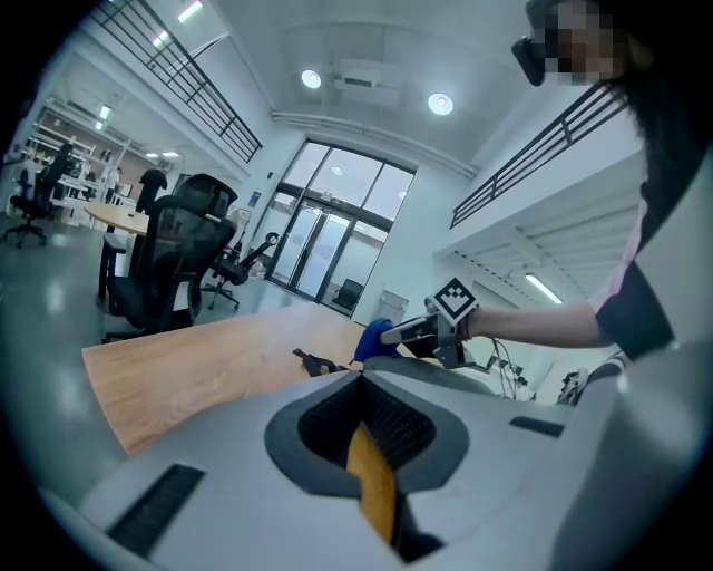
what depth is the cloth at (377, 334) at
(in m) Digits only.
0.33

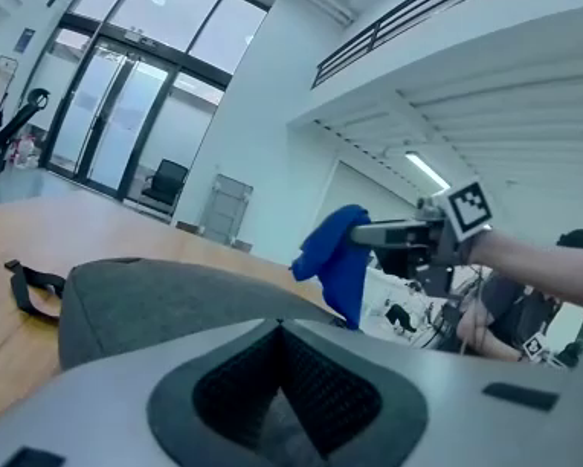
what depth is the cloth at (333, 257) at
(in m) Digits only.
0.33

